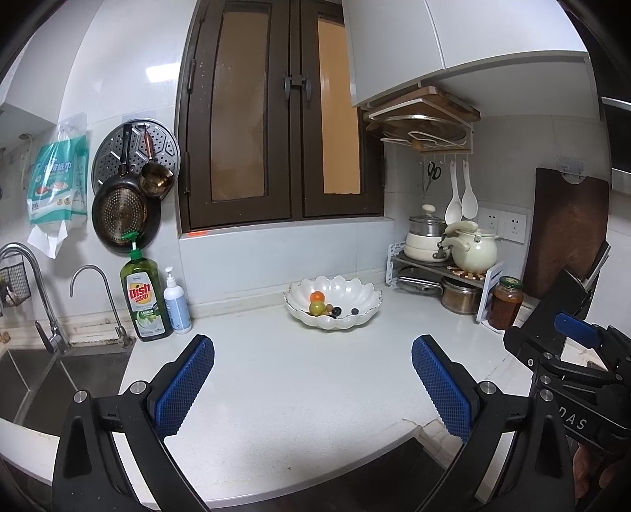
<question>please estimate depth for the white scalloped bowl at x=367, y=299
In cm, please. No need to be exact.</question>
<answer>74 centimetres.</answer>
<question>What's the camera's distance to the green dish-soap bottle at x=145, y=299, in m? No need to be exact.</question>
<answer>0.52 metres.</answer>
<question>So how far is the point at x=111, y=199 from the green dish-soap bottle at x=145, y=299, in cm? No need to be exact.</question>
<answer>29 centimetres.</answer>
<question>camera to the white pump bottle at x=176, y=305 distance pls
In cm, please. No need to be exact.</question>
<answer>57 centimetres.</answer>
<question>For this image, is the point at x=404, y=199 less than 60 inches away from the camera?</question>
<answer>Yep.</answer>
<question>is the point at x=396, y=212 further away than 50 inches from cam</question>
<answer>Nope.</answer>
